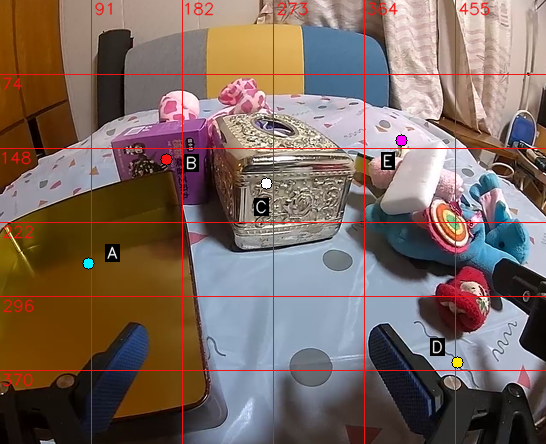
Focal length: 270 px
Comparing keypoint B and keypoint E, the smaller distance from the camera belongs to keypoint B.
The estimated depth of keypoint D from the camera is 6.4 inches.
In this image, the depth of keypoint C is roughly 9.0 inches.
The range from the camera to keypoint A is 9.6 inches.
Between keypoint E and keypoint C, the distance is 20.0 inches.
